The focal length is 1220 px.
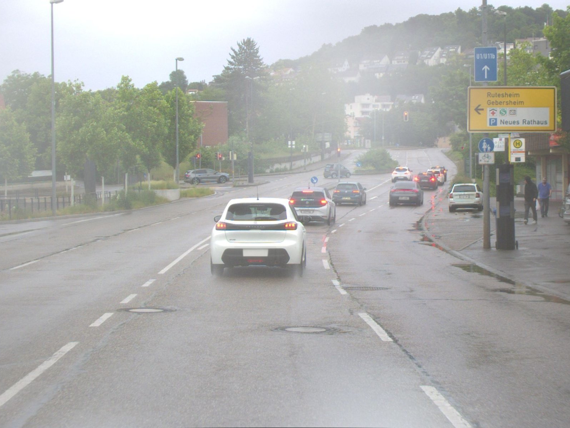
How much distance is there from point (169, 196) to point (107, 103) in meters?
16.2

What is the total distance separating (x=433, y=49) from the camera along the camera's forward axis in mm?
31982

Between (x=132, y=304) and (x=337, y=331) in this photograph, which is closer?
(x=337, y=331)

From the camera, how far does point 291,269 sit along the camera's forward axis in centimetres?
2185

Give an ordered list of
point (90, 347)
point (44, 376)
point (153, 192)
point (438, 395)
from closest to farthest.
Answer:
1. point (438, 395)
2. point (44, 376)
3. point (90, 347)
4. point (153, 192)

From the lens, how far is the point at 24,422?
8149 mm

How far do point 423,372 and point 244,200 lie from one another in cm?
1224

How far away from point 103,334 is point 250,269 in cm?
829

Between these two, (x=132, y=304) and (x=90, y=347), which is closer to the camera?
(x=90, y=347)

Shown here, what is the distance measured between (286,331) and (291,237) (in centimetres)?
799

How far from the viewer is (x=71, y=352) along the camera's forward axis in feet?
38.7

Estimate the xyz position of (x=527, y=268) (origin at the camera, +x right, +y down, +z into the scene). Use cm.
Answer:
(487, 109, 2456)

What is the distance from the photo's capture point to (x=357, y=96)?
32.3 meters

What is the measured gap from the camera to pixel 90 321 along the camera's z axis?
14698 mm

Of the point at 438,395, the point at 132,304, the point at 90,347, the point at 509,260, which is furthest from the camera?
the point at 509,260

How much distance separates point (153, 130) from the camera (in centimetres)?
7026

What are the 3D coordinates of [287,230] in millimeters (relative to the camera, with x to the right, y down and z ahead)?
(39, 285, 21478)

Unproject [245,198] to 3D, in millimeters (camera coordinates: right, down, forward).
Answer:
(-726, -285, 22640)

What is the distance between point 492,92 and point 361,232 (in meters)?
5.00

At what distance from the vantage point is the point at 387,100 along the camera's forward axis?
3230 cm

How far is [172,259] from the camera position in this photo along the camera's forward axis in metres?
27.2

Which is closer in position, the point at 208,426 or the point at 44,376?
the point at 208,426

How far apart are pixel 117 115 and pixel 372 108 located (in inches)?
1365
